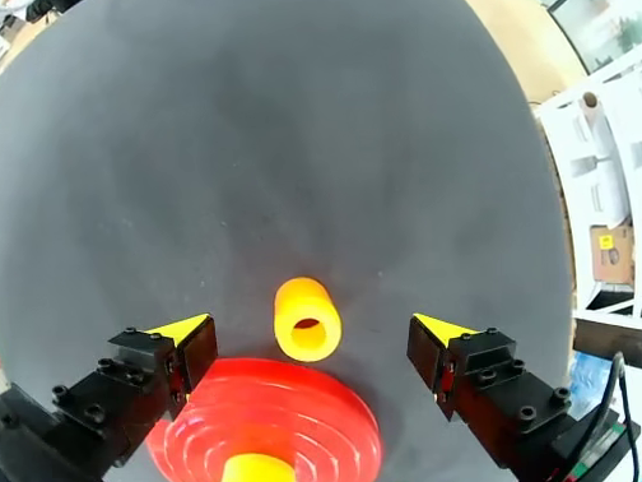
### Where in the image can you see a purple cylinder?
I don't see a purple cylinder.

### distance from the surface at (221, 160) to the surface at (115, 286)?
Just about 11.4 centimetres.

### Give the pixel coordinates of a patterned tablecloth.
No patterned tablecloth in view, so I can't say.

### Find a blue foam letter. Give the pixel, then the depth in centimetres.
No blue foam letter in view, so I can't say.

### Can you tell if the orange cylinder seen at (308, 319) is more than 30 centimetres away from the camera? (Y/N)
N

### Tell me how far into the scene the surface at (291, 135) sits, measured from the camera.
Approximately 15.8 centimetres.

